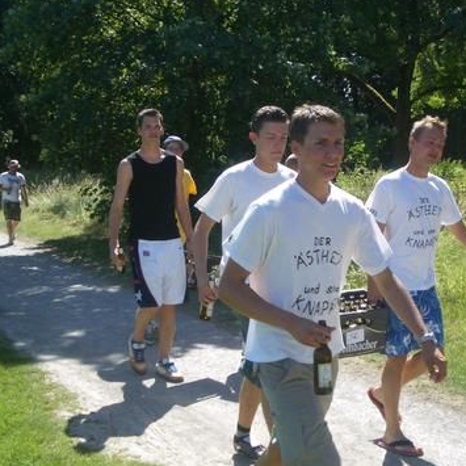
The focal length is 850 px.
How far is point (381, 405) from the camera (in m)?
4.820
